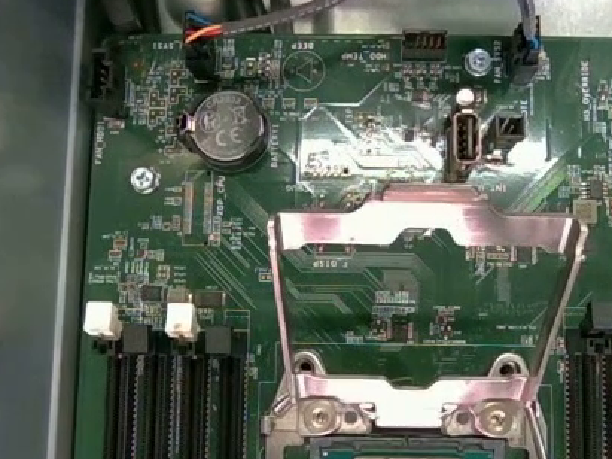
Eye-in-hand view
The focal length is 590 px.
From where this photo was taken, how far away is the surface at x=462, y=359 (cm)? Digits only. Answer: 16
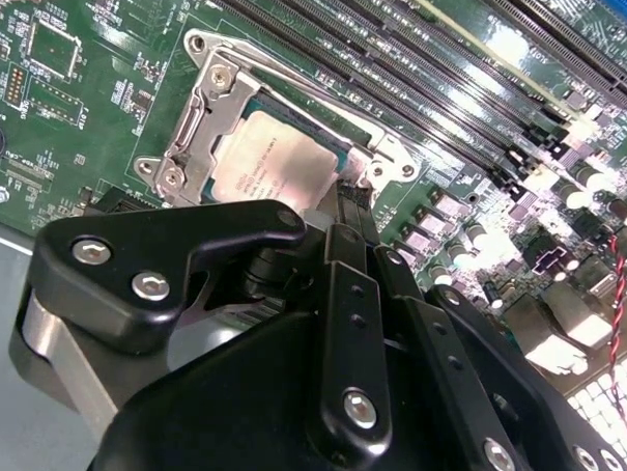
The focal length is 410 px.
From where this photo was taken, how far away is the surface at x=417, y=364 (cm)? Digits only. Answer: 9
